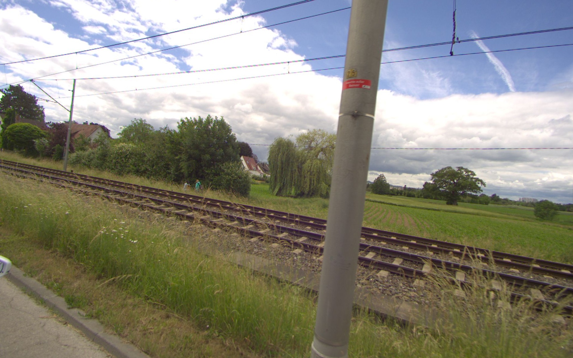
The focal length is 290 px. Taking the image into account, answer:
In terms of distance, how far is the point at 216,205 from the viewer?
1295 cm

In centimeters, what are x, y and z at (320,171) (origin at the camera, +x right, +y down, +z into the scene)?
(581, -271, 5314)

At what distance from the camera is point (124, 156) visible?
1385 inches

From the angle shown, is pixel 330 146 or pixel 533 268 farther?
pixel 330 146

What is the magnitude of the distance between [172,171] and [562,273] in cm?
3060

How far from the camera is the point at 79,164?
40.0 metres

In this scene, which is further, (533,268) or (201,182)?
(201,182)

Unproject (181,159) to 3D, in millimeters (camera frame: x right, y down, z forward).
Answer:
(-11094, -2766, 30812)

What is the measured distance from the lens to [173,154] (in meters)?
29.5

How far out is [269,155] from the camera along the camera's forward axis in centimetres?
5593

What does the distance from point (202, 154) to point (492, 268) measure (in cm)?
2474

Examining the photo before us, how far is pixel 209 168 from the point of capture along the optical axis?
28.0 meters

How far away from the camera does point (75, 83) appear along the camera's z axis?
92.9ft

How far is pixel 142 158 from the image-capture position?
33.1 meters

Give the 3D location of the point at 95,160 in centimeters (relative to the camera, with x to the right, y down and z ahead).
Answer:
(-2527, -330, 3880)

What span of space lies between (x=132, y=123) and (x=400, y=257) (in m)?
69.0

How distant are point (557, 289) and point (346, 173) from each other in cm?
676

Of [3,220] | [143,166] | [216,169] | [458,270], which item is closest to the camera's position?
[3,220]

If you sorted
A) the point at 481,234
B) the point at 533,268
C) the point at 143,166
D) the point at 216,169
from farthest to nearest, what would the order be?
the point at 143,166 > the point at 481,234 > the point at 216,169 > the point at 533,268

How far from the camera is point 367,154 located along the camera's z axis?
1727 millimetres

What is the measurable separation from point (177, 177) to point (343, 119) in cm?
3100

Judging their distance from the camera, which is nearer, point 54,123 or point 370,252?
point 370,252

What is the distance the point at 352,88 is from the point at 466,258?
8.15 metres
